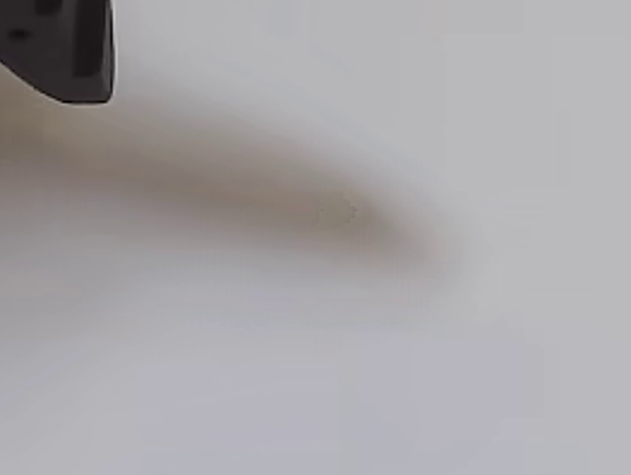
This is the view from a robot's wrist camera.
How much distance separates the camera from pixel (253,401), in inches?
5.5 in
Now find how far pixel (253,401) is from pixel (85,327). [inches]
1.7 in
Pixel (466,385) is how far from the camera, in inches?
6.4 in
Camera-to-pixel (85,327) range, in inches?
5.2 in
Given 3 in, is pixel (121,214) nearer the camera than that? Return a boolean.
false
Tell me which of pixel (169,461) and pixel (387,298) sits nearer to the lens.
pixel (169,461)
